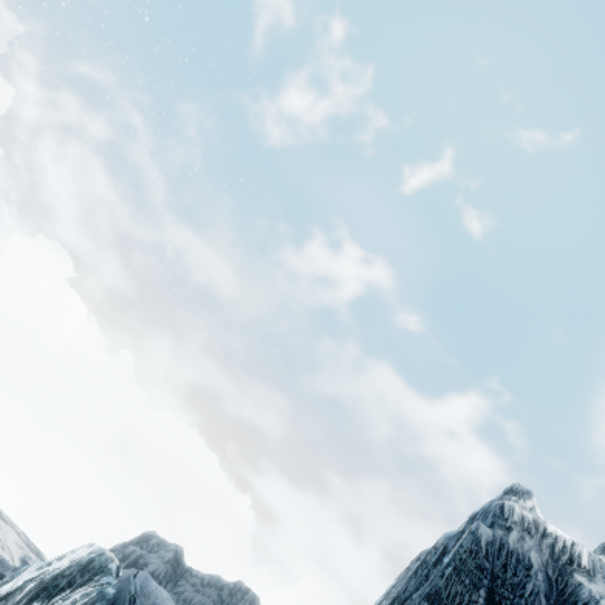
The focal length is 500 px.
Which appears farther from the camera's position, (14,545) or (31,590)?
(14,545)

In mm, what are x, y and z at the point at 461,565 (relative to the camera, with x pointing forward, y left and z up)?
(20565, -6169, -9990)

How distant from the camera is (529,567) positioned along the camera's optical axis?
814 inches

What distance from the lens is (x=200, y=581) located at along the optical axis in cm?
3837

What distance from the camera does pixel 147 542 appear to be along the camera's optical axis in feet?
134

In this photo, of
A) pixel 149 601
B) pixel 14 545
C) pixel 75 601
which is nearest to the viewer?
pixel 75 601

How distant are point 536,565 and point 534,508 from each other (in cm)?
362

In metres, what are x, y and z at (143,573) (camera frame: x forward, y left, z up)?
(6.42, 1.96, -3.24)

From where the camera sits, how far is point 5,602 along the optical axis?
587 cm

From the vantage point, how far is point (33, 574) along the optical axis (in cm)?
626

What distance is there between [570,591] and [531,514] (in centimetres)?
388

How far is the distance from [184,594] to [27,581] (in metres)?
35.6

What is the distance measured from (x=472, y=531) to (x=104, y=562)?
62.2 ft

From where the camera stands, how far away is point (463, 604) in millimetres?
19183

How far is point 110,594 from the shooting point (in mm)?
5858

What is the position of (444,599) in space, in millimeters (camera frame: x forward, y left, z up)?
(19608, -5216, -10709)

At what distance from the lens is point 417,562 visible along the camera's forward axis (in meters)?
23.6

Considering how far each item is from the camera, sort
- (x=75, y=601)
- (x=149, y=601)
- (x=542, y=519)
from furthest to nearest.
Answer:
1. (x=542, y=519)
2. (x=149, y=601)
3. (x=75, y=601)

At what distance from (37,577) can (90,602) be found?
0.98m

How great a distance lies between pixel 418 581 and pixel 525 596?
160 inches

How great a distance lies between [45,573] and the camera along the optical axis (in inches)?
247
